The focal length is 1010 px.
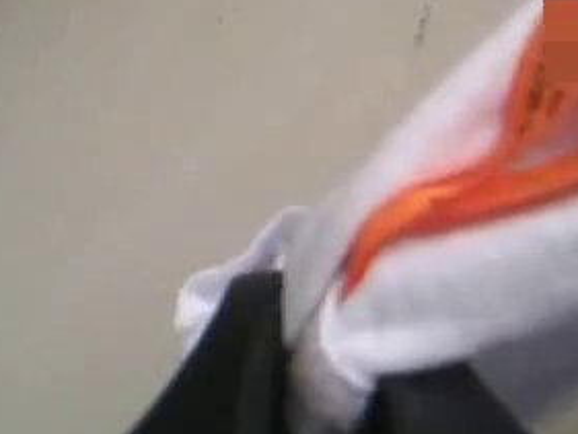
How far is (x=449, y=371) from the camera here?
96 mm

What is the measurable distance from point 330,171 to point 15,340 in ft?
0.610

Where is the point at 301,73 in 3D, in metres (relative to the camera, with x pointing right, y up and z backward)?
(0.005, 0.061, -0.423)

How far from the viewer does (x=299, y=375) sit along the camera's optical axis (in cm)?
9.6

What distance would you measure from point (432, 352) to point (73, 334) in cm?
40.3

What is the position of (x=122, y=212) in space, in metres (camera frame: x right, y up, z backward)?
(-0.076, 0.002, -0.470)

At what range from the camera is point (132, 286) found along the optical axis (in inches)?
18.30

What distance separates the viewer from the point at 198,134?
450 millimetres

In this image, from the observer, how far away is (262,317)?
10.3cm

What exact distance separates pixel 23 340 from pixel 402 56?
231mm

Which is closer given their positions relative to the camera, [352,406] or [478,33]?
[352,406]

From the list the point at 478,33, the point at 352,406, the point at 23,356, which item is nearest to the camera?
the point at 352,406

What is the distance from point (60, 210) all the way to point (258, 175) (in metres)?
0.112

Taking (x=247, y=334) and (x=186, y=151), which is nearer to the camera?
(x=247, y=334)

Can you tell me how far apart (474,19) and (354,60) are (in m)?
0.053

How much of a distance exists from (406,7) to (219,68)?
0.304 feet

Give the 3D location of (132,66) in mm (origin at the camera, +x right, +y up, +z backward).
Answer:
(-73, 70, -471)

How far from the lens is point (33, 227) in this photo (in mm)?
498

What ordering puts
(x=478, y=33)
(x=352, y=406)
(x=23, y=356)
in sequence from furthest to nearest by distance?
(x=23, y=356)
(x=478, y=33)
(x=352, y=406)

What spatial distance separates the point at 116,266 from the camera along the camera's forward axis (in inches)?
18.52

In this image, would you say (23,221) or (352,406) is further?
(23,221)

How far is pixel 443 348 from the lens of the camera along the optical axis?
97mm

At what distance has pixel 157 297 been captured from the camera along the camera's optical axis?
1.500ft
